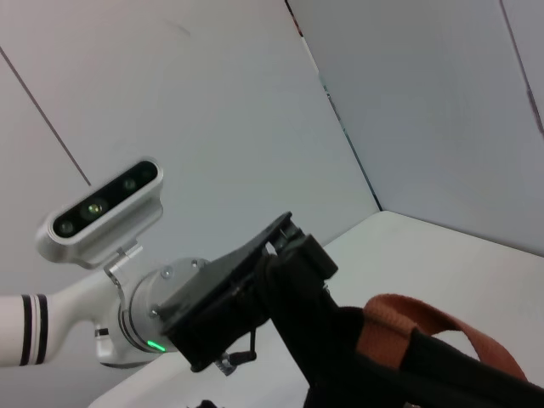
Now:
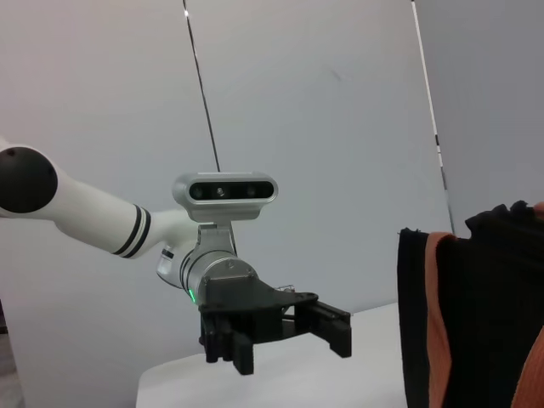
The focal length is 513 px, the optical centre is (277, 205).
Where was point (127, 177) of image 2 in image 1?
out of view
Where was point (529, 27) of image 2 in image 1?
out of view
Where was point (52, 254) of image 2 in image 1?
out of view
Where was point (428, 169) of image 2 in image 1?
[305, 97]
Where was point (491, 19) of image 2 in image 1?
out of view
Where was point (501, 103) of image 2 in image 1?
[357, 18]
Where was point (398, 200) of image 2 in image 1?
[283, 141]
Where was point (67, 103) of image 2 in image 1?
out of view
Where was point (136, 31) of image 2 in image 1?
out of view
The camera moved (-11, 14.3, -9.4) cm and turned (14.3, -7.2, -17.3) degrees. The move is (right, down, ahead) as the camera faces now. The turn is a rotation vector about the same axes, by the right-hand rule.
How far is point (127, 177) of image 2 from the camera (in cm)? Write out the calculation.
Match in image 1: out of view, so can't triangulate
Depth by eye: about 89.2 cm
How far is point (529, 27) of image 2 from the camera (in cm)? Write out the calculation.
Match in image 1: out of view, so can't triangulate
Depth by eye: about 77.6 cm
